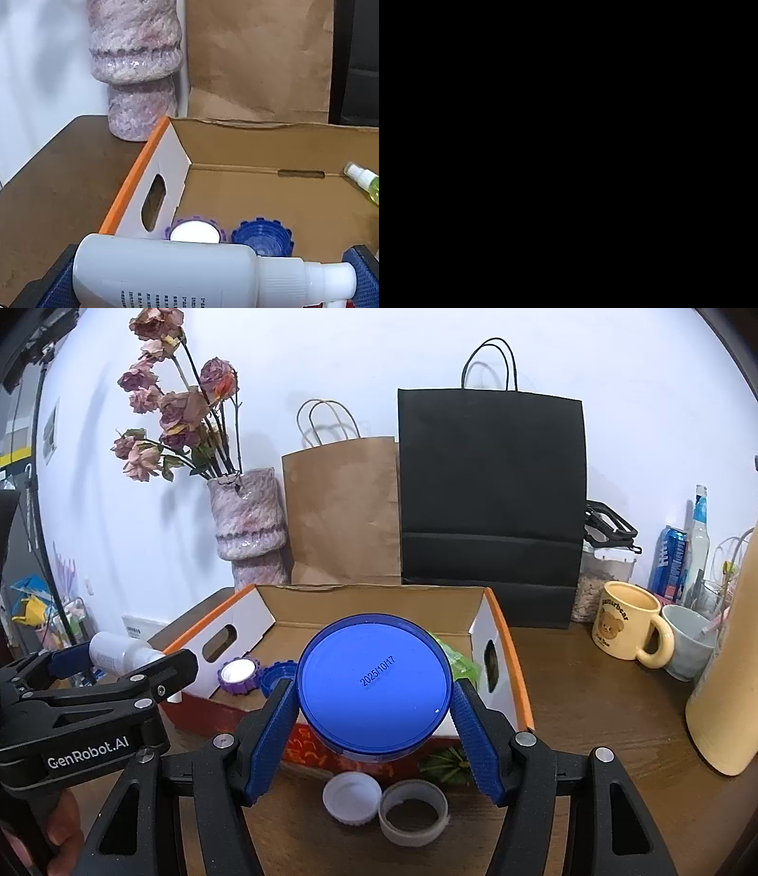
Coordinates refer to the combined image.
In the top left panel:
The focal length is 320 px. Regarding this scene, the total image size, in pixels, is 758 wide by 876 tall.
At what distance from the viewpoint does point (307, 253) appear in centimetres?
26.2

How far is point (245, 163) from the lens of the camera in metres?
0.375

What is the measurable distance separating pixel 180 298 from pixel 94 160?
1.169ft

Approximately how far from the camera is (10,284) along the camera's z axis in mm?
242

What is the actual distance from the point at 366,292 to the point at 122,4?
1.214 feet

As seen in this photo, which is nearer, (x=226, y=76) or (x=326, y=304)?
(x=326, y=304)

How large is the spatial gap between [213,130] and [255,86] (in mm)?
107

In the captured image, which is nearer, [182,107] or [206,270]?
[206,270]

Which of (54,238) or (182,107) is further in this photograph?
(182,107)

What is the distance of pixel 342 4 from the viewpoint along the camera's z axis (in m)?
0.336

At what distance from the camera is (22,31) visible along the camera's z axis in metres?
0.525

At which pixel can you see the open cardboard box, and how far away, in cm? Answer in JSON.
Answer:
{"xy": [161, 158], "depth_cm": 31.6}

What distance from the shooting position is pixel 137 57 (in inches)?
14.99

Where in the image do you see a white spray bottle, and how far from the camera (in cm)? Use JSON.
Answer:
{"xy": [165, 282], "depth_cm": 9.0}

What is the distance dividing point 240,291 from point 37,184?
361mm

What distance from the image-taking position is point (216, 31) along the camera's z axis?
0.408 m

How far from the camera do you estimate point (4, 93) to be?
0.607m

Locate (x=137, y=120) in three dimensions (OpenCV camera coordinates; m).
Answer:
(-0.074, -0.046, 0.439)

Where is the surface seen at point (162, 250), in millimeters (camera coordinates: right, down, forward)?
(-9, 30, 97)
